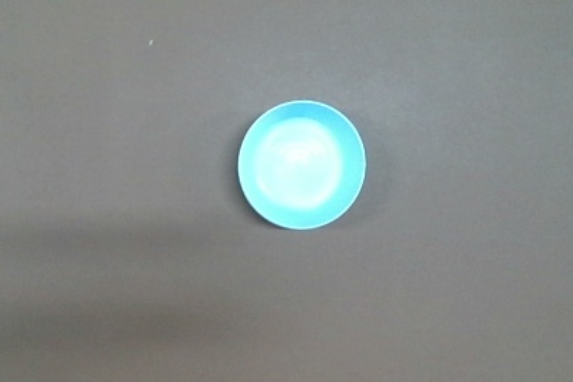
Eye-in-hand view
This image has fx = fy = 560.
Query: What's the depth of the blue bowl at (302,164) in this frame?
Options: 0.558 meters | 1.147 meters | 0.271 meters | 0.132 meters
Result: 0.558 meters
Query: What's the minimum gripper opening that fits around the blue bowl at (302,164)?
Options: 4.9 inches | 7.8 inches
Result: 4.9 inches
